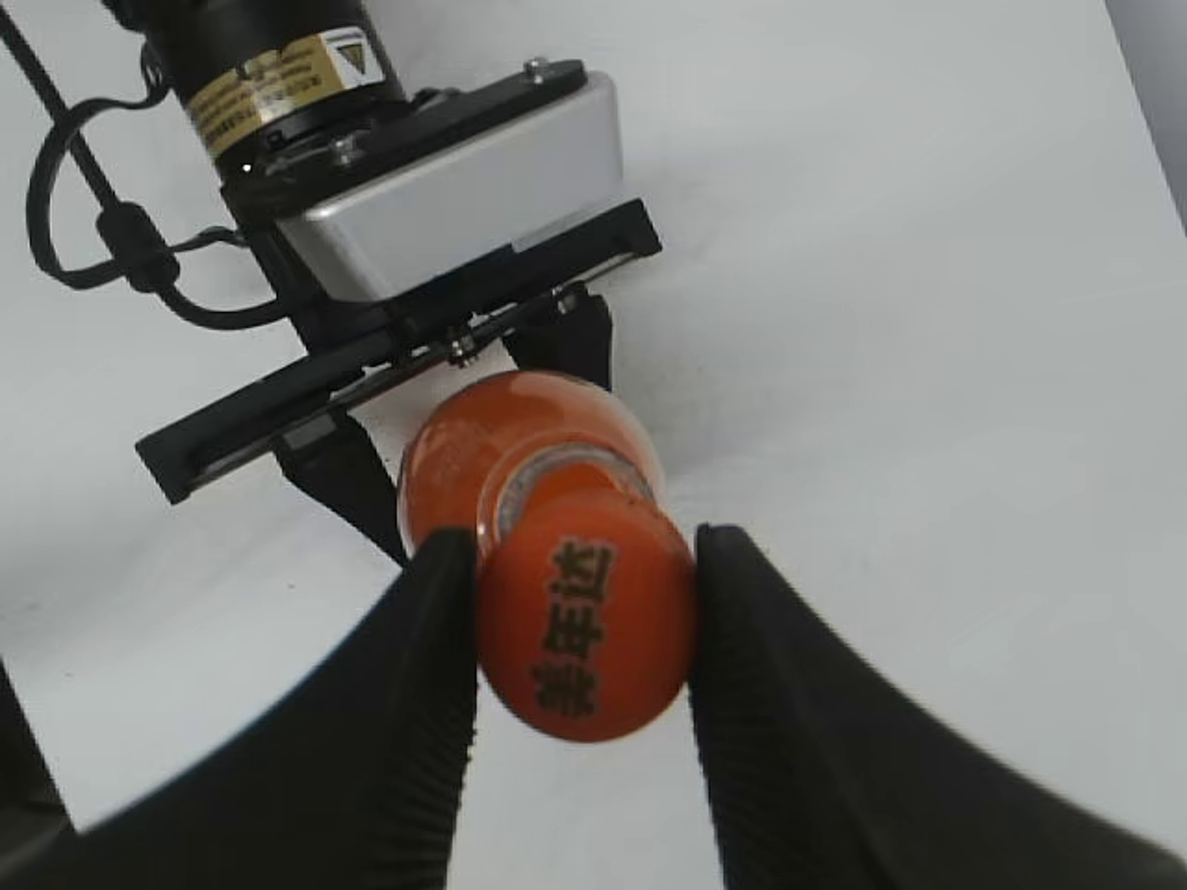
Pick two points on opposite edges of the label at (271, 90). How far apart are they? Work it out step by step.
True span ≈ 5.0 cm
Edges: (195, 126), (372, 45)
Span in the image = √((372 - 195)² + (126 - 45)²) = 195 px
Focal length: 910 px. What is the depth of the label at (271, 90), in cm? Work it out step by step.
Depth = focal length · true span / span in the image = 910 · 5.0 / 195 = 23.3 cm
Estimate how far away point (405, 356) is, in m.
0.249
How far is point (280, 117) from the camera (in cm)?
23.0
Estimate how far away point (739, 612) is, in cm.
9.4
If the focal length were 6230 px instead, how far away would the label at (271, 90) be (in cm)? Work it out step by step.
Depth = focal length · true span / span in the image = 6230 · 5.0 / 195 = 159.7 cm
